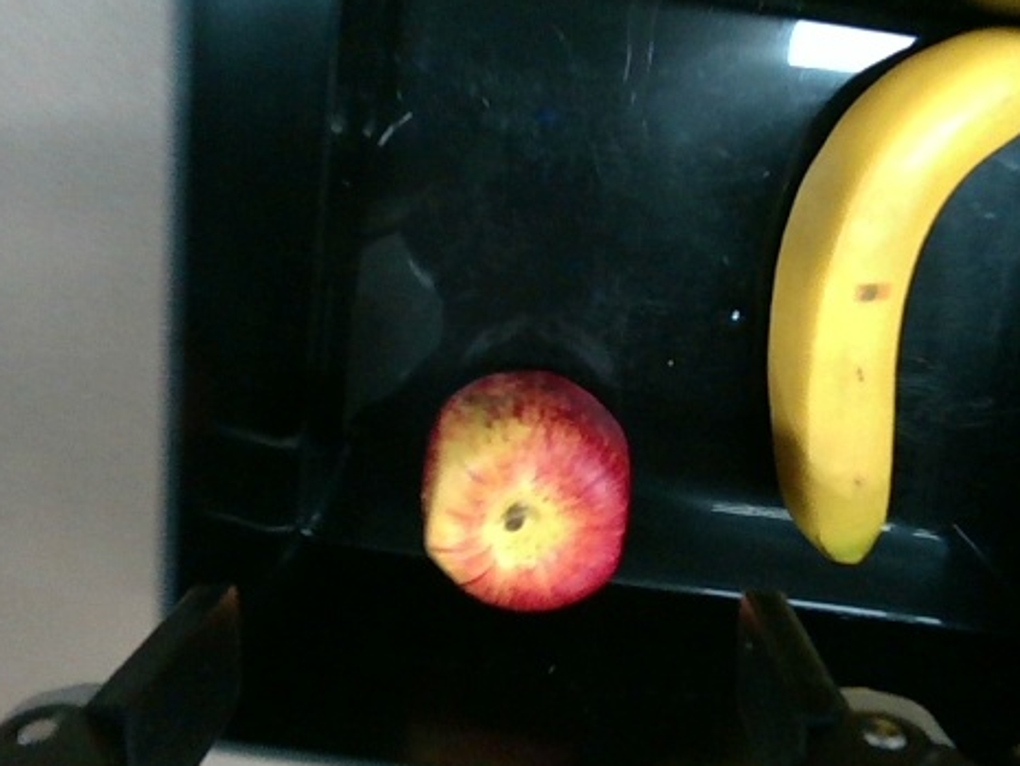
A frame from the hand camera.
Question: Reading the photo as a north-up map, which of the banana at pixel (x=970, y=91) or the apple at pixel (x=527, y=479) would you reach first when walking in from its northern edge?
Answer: The banana

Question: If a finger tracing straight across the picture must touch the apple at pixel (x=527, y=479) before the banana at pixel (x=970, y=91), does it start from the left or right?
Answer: Left

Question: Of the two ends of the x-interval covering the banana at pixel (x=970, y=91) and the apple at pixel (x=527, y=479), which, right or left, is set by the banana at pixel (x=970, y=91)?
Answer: Right

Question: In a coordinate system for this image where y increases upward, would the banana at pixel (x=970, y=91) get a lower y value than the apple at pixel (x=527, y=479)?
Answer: No

